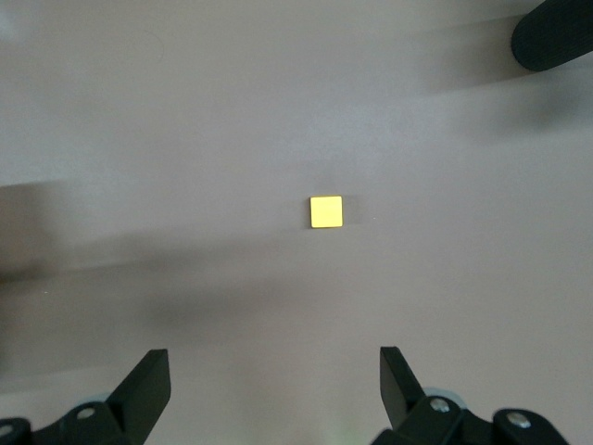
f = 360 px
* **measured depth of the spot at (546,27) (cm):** 52.5
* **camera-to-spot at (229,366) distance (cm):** 67.2
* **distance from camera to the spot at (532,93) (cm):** 60.6
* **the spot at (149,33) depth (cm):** 60.2
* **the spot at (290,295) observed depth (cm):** 65.3
